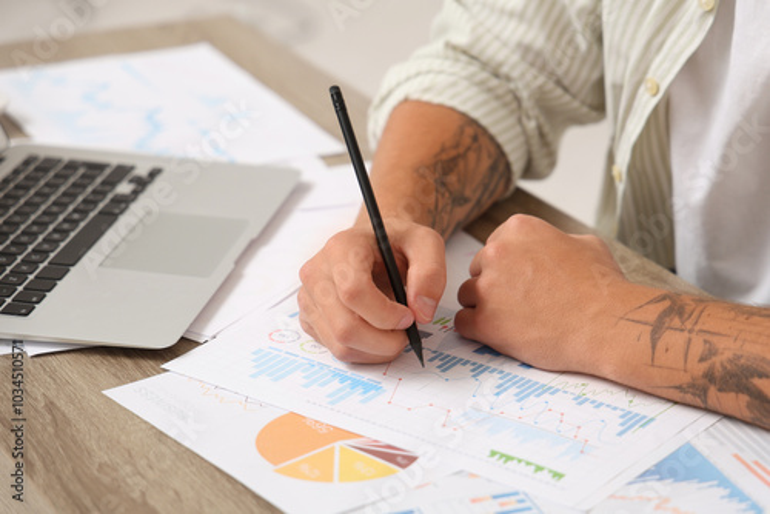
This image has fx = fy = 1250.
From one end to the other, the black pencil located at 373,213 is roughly 6.6in.
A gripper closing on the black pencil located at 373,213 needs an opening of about 0.2in.
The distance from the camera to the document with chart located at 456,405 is 26.8in.
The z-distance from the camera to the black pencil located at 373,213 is 28.3in.
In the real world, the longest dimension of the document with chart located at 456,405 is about 11.1in.
